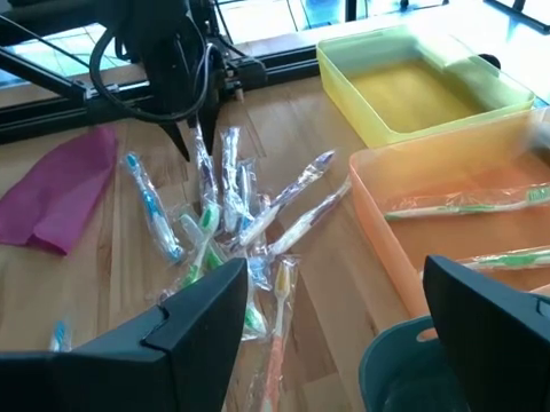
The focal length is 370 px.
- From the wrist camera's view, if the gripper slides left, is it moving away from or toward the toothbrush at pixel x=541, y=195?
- Away from
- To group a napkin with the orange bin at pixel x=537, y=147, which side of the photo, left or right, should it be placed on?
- Right
